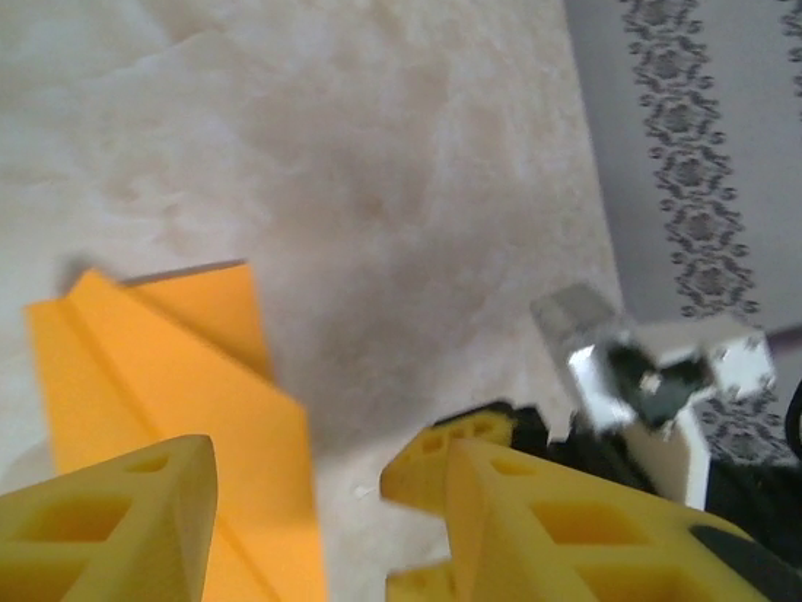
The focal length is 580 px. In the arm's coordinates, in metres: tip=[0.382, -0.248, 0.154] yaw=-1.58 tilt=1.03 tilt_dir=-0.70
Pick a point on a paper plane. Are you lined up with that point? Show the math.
Paper plane: pixel (161, 369)
Going straight down, the gripper lands at: (21, 436)
Error right in the picture ≈ 0.043 m
Error up in the picture ≈ 0.023 m
Picture right, in the arm's axes = (cos(yaw), sin(yaw)) = (cos(-1.58), sin(-1.58)) = (-0.009, -1.000)
Picture up, in the arm's axes = (-sin(yaw), cos(yaw)) = (1.000, -0.009)
Move = error right × picture right + error up × picture up = 0.043 × (-0.009, -1.000) + 0.023 × (1.000, -0.009) = (0.023, -0.043) m
Target = tip + move = (0.382, -0.248) + (0.023, -0.043) = (0.405, -0.291) m
Length of the move = √(0.023² + (-0.043)²) = 0.049 m
Lined up (within 0.02 m)? 0.049 ≥ 0.02, so no
